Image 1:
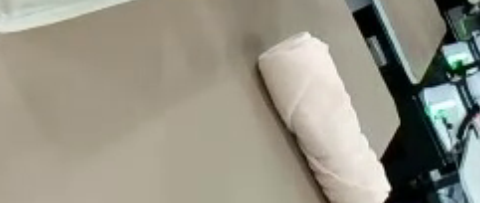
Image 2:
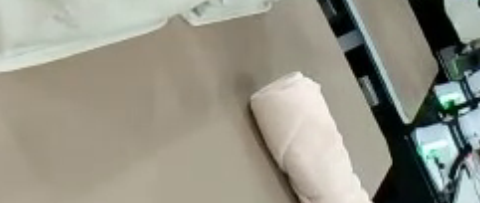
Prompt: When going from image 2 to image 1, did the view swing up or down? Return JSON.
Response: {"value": "down"}

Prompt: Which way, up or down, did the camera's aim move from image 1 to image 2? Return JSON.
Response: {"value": "up"}

